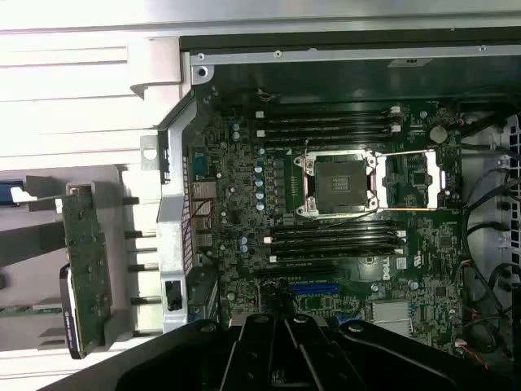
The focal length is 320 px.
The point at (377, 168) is 0.020 m above the tabletop.
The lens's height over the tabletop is 0.374 m.
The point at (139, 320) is 0.000 m above the tabletop.
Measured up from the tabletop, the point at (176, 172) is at 0.151 m.
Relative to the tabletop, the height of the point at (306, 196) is 0.018 m.
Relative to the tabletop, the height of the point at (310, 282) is 0.015 m.
